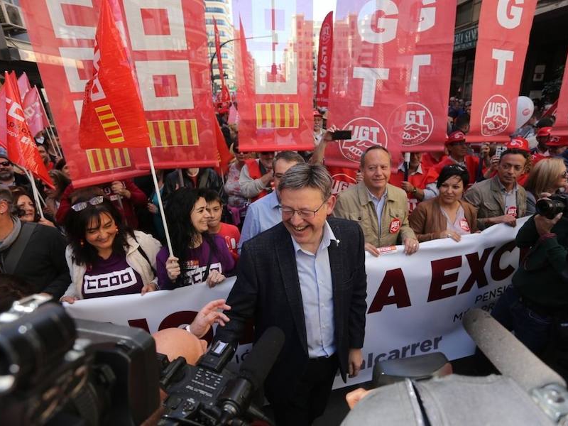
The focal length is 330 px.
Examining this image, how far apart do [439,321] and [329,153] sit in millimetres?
1990

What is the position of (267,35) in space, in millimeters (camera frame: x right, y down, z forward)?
(-154, -1651, 3111)

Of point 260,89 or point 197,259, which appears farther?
point 260,89

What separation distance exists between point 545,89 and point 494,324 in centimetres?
1554

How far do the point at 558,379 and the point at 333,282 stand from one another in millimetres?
1229

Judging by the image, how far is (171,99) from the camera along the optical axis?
288 centimetres

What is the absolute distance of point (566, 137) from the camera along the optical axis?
14.6 feet

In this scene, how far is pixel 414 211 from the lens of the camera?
3.12 metres

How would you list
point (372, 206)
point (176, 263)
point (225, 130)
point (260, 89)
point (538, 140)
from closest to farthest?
point (176, 263) < point (372, 206) < point (260, 89) < point (538, 140) < point (225, 130)

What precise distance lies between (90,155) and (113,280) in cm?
125

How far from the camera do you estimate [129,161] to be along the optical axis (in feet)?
10.7

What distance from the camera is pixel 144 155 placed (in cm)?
317

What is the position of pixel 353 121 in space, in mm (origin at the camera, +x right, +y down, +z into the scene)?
(718, -944, 3463)

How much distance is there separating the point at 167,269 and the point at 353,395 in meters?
1.66

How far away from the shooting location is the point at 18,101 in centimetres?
331

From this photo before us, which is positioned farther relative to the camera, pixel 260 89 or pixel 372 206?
pixel 260 89

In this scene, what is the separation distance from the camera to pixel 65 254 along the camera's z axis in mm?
2504

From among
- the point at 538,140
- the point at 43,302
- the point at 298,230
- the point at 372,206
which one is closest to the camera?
the point at 43,302

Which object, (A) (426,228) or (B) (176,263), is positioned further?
(A) (426,228)

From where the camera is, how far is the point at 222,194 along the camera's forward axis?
4288 millimetres

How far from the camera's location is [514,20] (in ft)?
11.5

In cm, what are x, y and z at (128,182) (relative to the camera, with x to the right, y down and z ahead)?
(-184, -36, 397)

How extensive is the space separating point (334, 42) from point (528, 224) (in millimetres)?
2383
